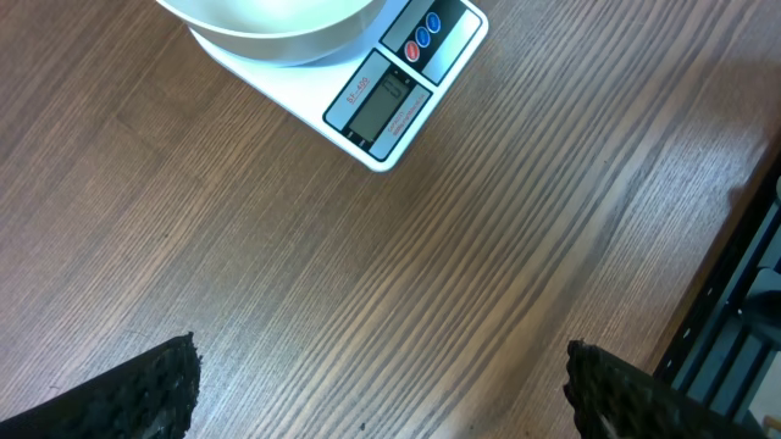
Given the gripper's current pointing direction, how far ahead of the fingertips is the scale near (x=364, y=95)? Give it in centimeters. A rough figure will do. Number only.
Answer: 23
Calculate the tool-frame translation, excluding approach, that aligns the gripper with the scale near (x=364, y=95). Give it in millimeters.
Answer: left by 19 and up by 27
